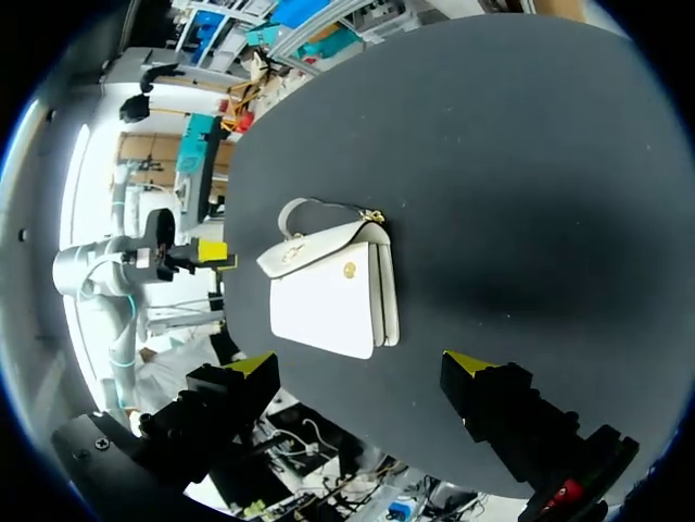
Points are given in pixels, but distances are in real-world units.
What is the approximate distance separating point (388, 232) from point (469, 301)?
4.87 inches

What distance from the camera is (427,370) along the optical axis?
0.244 m

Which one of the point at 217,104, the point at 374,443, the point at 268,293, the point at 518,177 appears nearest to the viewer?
the point at 518,177

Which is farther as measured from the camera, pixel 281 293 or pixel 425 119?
pixel 281 293

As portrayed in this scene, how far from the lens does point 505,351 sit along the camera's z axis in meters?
0.187

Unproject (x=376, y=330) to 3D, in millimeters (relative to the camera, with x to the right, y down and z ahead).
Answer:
(17, 64, 239)

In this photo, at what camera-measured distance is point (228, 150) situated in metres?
2.547

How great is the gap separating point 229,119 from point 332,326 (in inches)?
146.35

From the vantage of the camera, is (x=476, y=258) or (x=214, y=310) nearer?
(x=476, y=258)

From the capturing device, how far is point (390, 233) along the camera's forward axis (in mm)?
269

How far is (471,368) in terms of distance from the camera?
80 mm

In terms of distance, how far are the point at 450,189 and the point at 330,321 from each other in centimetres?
19.9

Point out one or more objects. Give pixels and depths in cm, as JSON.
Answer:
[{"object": "bag", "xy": [327, 295], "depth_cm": 26.4}]

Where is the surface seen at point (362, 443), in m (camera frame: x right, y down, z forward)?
(0.011, 0.860, 0.911)

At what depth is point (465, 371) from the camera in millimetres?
80

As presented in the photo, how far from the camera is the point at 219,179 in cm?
220.9

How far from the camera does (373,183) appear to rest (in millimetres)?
281

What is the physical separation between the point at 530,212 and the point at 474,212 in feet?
0.195
